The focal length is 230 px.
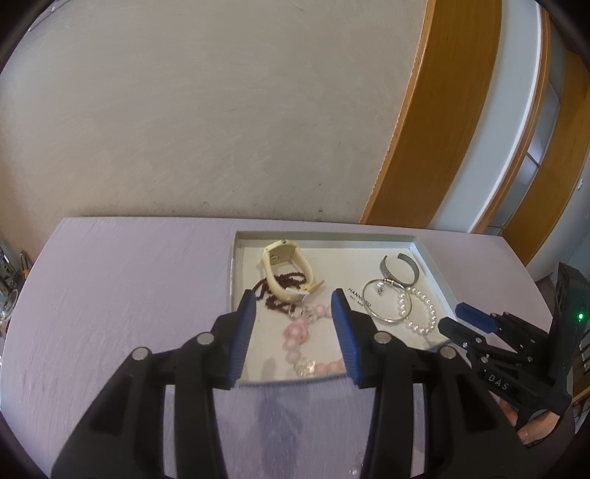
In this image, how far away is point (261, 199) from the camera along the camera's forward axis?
35.7cm

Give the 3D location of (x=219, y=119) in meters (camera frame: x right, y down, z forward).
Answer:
(-0.099, -0.161, 0.258)

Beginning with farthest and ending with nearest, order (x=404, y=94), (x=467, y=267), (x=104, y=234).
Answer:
1. (x=467, y=267)
2. (x=104, y=234)
3. (x=404, y=94)

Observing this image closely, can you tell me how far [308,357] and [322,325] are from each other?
4.2cm

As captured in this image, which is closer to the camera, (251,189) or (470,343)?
(470,343)

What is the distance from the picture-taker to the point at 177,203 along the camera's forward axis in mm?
336

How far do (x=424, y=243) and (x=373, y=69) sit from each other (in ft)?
1.06

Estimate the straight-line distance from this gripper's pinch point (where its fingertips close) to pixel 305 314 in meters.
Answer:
0.13

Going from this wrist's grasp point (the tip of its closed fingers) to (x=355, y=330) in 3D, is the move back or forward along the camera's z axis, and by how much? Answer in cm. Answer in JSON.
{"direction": "back", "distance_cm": 4.6}

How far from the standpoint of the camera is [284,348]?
0.21 m

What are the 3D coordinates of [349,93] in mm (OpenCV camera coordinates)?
(74, -198, 251)

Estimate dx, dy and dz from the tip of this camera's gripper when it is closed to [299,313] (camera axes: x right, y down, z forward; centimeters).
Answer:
(0.7, 4.7, 11.6)

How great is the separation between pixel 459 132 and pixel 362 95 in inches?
7.60

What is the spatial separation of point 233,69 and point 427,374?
1.065 ft

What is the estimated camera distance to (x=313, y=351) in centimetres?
21.6

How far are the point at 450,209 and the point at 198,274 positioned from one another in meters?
0.51

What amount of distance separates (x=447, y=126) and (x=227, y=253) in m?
0.40

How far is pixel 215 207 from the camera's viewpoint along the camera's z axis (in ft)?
1.16

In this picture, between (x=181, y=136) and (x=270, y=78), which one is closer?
(x=270, y=78)

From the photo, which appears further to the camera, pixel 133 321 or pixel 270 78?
pixel 270 78

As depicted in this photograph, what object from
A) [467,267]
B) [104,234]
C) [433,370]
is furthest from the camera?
[467,267]

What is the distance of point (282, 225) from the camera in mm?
361

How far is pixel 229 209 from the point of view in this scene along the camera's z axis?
1.181ft

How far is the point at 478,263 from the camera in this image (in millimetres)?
378

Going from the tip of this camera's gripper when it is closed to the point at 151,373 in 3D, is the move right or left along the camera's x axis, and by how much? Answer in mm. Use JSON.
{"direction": "left", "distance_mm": 50}

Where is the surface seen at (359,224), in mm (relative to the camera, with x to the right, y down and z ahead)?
(119, -29, 399)

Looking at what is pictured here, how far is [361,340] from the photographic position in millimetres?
79
